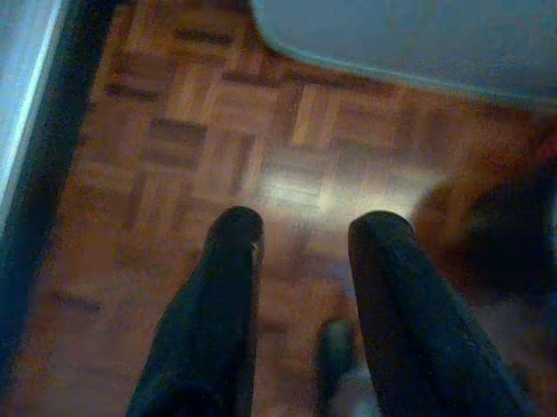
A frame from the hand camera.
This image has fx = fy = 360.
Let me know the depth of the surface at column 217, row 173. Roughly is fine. Looking through the camera, the surface at column 217, row 173 is about 0.68 m away.
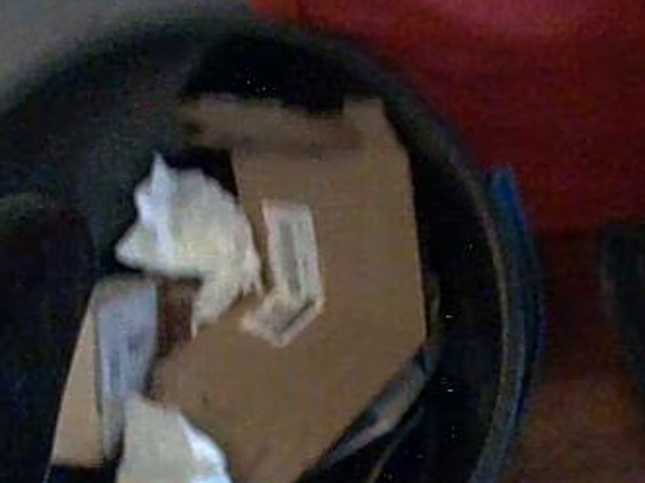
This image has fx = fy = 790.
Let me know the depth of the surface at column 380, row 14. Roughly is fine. Looking through the camera, the surface at column 380, row 14 is about 0.32 m away.
